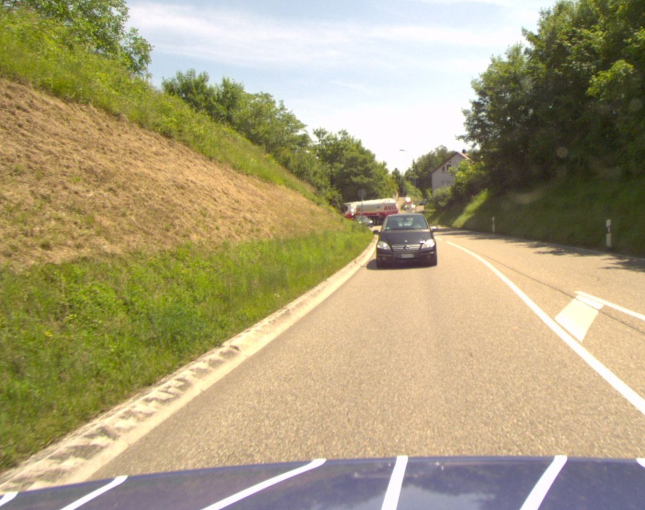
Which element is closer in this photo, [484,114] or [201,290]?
[201,290]

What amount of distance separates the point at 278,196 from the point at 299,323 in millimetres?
15553

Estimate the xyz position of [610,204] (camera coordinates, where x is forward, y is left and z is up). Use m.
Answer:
(18.14, -12.40, 2.13)

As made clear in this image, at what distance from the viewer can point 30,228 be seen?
6.11 meters

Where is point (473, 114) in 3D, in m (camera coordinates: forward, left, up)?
(35.54, -12.33, 11.27)

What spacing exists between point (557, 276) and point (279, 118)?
4558 centimetres

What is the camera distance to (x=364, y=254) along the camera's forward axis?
58.6ft

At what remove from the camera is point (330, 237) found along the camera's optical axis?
20.1 m

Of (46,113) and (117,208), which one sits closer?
(117,208)

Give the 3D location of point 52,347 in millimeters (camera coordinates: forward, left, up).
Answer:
(4866, 2383, -819)

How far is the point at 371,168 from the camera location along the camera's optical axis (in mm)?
75138

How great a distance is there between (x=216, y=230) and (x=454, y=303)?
218 inches

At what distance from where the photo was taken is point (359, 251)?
18089 millimetres

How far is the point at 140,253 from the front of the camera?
7.35 meters

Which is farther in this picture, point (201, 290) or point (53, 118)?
point (53, 118)

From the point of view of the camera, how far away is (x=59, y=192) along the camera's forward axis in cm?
723

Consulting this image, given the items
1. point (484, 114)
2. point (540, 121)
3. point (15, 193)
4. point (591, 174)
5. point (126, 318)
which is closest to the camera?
point (126, 318)

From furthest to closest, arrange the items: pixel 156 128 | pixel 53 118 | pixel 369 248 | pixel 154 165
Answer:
pixel 369 248 → pixel 156 128 → pixel 154 165 → pixel 53 118

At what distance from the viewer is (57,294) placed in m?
5.44

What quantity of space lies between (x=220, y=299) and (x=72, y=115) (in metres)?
6.17

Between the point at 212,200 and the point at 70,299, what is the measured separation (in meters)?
7.31

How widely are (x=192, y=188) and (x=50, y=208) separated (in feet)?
17.7

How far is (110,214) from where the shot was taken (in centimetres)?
775
